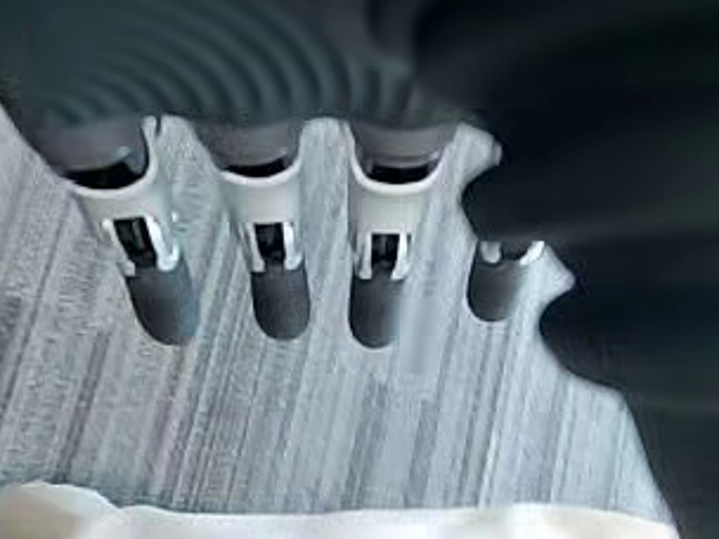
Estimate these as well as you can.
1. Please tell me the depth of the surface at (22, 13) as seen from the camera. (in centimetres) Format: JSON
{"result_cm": 8.0}
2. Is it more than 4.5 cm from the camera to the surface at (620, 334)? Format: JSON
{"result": true}
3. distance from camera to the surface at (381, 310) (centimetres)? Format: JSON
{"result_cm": 18.3}
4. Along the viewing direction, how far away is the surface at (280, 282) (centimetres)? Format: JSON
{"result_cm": 17.5}
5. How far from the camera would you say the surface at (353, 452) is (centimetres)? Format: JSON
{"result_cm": 67.1}
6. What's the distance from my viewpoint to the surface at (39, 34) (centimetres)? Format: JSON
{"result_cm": 8.2}
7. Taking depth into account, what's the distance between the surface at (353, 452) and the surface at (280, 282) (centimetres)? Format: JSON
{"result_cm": 52.5}
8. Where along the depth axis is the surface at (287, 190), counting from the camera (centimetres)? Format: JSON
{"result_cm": 15.3}
